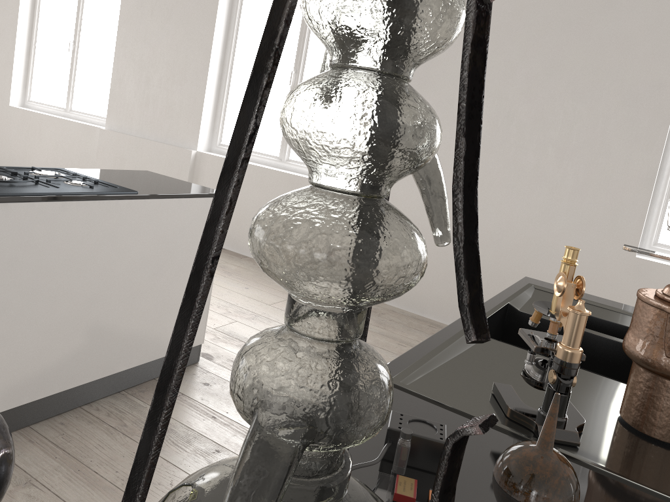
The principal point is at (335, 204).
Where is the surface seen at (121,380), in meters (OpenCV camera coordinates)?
(-0.93, 0.76, 2.52)

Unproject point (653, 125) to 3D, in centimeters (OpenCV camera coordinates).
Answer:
(200, -50, 362)

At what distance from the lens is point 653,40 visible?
3.61 meters

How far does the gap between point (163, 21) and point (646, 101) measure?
4.36 m

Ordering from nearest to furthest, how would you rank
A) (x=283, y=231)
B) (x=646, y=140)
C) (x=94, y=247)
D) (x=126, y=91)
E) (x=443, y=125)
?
(x=283, y=231) → (x=94, y=247) → (x=646, y=140) → (x=443, y=125) → (x=126, y=91)

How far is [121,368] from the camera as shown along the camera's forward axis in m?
2.50

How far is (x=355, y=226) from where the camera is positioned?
301mm

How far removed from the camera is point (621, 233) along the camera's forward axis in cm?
373

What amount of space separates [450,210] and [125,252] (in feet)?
8.48

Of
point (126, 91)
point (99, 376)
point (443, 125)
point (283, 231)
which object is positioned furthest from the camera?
point (126, 91)

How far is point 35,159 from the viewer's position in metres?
6.82

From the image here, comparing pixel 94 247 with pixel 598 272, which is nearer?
pixel 94 247

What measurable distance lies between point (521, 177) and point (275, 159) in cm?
224

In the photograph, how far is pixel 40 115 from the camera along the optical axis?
6.76 m

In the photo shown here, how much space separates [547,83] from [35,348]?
3.40 m

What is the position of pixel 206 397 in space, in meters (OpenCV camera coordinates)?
(-0.58, 0.87, 2.61)

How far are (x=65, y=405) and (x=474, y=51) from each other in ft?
8.09

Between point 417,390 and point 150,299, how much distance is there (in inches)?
72.4

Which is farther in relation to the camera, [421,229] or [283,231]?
[421,229]

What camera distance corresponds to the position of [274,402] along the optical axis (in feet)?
1.01

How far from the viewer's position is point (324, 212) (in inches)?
12.0

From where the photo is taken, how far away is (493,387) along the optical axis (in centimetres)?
105

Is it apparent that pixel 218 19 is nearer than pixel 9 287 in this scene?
No
